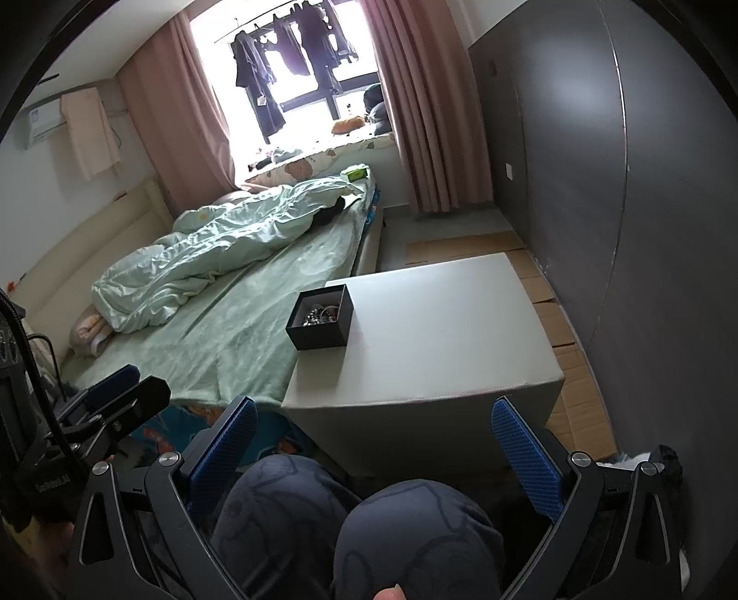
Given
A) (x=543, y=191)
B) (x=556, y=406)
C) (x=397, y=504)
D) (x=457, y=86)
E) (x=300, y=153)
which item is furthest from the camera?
(x=300, y=153)

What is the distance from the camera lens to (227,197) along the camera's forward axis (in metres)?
1.713

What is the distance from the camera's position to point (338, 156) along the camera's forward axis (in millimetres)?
1751

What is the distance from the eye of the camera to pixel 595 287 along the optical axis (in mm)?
682

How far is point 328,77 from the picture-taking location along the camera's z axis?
1.681m

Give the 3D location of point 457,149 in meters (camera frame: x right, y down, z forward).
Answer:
(0.541, -1.076, 1.532)

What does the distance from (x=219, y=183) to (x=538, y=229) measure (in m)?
2.175

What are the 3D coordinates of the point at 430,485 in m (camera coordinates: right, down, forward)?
(0.058, 0.167, 0.246)

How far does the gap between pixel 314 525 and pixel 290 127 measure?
10.216 feet

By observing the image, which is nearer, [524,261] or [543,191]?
[543,191]

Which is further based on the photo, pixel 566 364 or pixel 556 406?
pixel 566 364

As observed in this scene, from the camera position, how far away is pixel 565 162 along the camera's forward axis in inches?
26.85

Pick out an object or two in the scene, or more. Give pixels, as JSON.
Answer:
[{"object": "wall air conditioner", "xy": [44, 121]}]

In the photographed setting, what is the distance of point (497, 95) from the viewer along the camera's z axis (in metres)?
1.029

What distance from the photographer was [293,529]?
21.9cm

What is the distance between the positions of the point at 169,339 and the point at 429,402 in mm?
794

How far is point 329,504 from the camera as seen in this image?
0.866 feet

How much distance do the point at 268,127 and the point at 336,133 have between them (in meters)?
0.611
